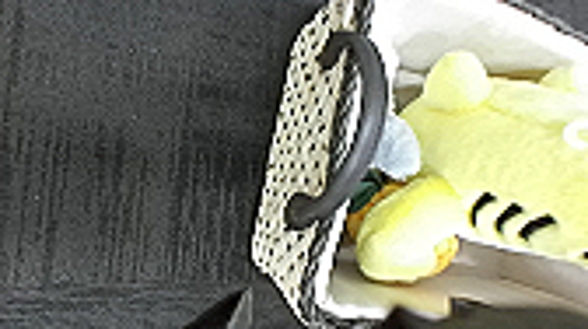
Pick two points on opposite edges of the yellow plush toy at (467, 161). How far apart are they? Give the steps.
True size ~ 14.9 cm
Endpoints: (467, 54), (467, 236)
Apparent size = 236 - 54 = 182 px
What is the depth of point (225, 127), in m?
0.360
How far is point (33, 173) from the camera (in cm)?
30.0
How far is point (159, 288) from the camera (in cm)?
33.8
